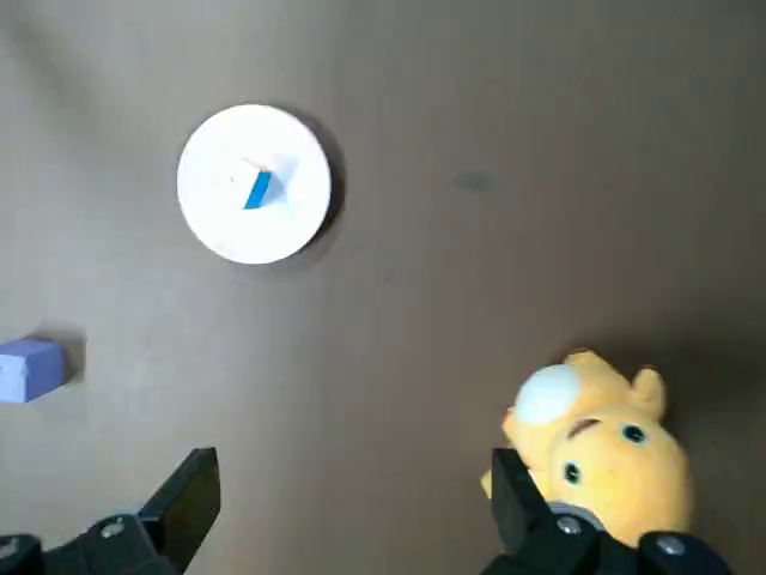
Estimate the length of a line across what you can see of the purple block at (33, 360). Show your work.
Physical span ≈ 8.0 cm
Endpoints: (33, 339), (33, 399)
Span in pixels = 399 - 339 = 60 px
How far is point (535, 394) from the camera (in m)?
0.496
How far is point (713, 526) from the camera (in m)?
0.593
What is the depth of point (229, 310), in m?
0.594
